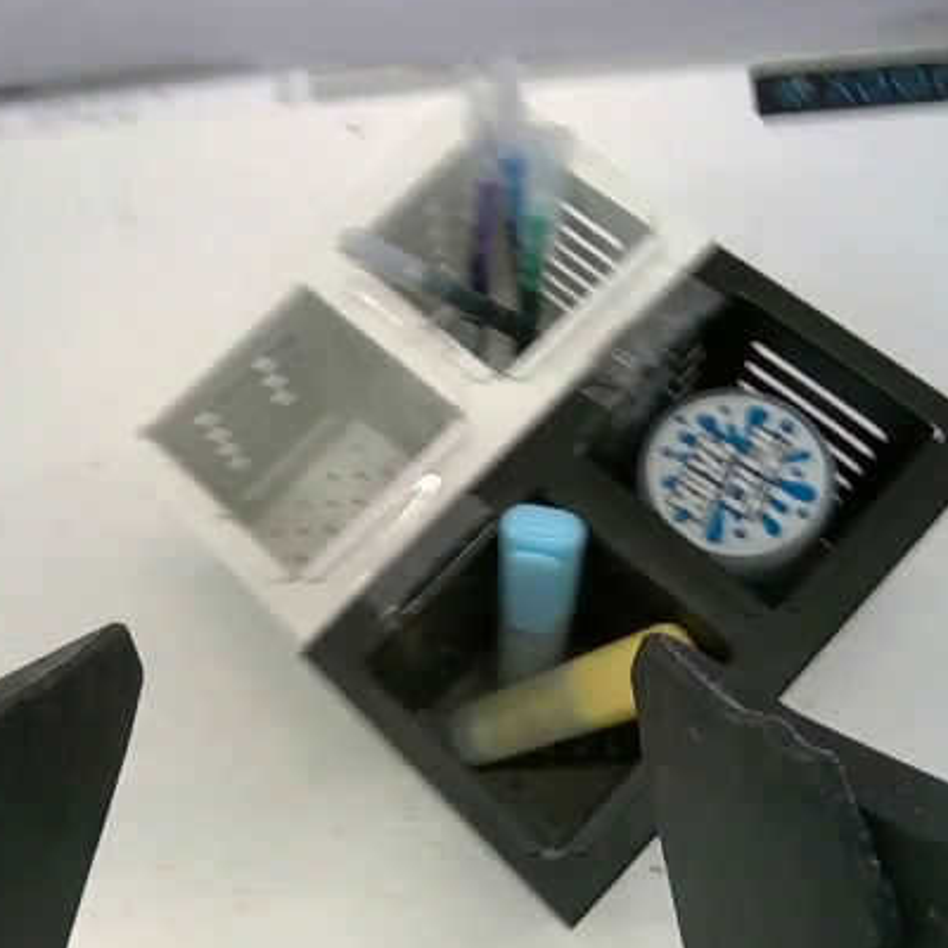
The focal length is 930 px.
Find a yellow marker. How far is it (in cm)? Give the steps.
Position in the image: (577, 693)
Edges: (562, 665), (590, 733)
Size in pixels = √((590 − 562)² + (733 − 665)²) = 74 px
Actual size ≈ 2.3 cm
Depth = focal length × actual size / size in pixels = 930 × 2.3 / 74 = 28.9 cm
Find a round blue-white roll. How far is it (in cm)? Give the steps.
Position in the image: (742, 477)
Edges: (666, 414), (819, 534)
Size in pixels = √((819 − 666)² + (534 − 414)²) = 194 px
Actual size ≈ 6.4 cm
Depth = focal length × actual size / size in pixels = 930 × 6.4 / 194 = 30.7 cm
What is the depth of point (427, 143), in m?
0.329
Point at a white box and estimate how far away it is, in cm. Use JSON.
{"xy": [306, 423], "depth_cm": 38.1}
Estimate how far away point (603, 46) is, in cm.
51.6
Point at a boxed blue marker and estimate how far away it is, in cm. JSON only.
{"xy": [539, 574], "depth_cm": 27.1}
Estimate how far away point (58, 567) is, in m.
0.439
